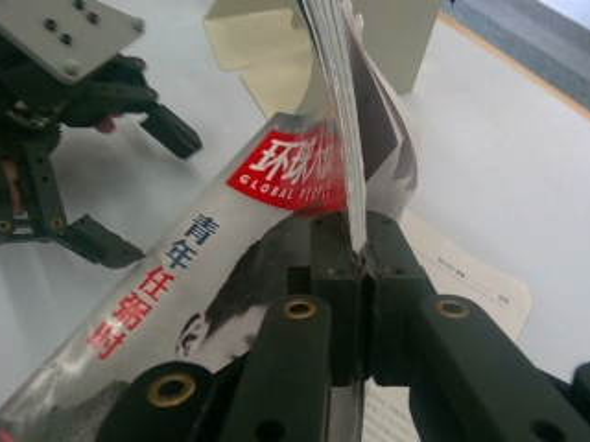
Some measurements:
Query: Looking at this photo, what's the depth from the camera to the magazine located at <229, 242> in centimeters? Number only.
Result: 15.6
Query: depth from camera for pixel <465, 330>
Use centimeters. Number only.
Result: 6.3
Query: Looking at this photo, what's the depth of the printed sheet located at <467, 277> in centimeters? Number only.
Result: 26.2
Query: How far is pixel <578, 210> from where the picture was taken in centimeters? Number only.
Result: 29.3
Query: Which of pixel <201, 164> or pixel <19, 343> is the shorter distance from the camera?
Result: pixel <19, 343>
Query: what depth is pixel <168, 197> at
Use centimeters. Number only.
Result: 29.4
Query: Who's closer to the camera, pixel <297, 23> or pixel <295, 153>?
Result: pixel <295, 153>
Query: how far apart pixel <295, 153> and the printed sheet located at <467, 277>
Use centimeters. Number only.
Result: 16.2
